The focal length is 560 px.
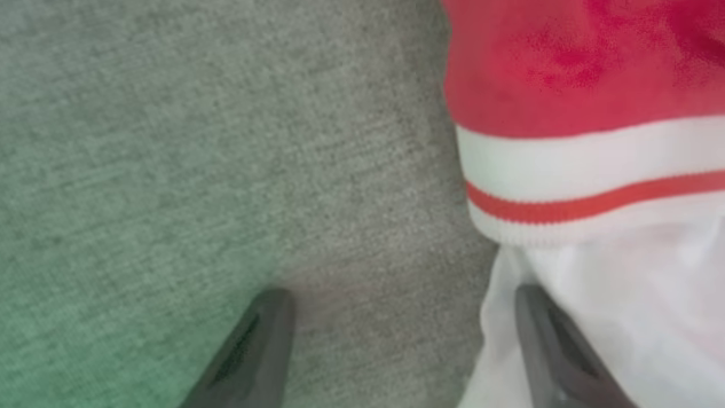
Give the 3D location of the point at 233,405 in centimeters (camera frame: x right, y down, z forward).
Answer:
(-1.7, 2.6, 7.4)

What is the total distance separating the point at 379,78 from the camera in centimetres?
8.5

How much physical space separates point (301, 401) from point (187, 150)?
43 mm

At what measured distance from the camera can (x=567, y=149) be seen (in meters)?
0.083

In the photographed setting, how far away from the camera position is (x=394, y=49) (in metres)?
0.085

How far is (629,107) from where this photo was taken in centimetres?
8.3

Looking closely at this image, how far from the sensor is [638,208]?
0.089m

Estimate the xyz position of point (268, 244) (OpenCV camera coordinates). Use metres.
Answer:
(-0.014, 0.006, 0.085)

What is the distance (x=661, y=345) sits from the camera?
0.290 ft

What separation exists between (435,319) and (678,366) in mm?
42

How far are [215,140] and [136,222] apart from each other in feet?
0.052

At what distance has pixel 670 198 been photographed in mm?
90

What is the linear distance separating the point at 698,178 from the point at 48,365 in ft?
0.348

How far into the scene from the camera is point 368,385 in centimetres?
9.2

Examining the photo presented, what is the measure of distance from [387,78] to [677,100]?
0.154 feet

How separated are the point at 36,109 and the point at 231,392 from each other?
0.045 metres

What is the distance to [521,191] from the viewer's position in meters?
0.085

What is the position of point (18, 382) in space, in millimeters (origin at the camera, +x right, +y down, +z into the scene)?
(-48, 25, 81)
